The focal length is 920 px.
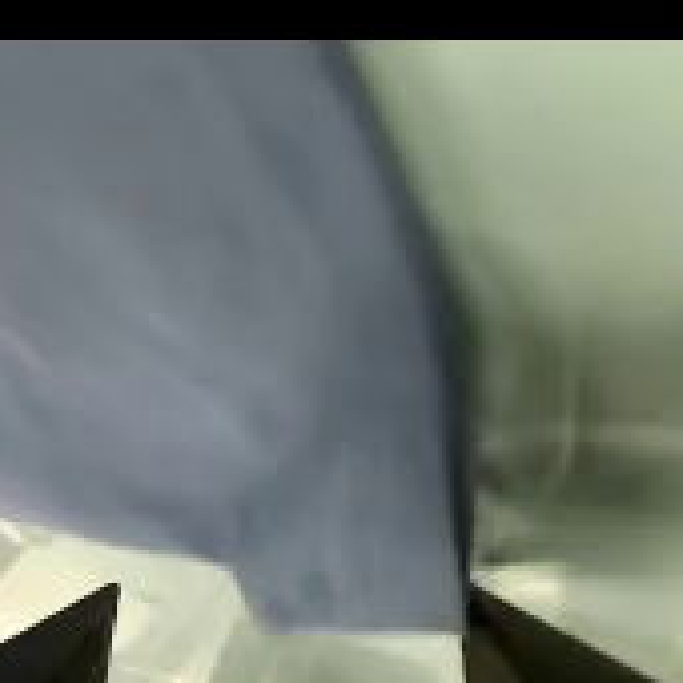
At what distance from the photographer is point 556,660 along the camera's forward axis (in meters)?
0.150

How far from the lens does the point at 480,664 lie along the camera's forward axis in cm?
17.8

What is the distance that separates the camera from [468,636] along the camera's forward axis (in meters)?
0.184

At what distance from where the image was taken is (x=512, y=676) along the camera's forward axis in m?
0.160

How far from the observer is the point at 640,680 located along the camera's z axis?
142mm

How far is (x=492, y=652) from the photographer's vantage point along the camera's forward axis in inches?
6.67

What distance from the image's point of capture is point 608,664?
5.81 inches

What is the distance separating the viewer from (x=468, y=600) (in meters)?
0.187
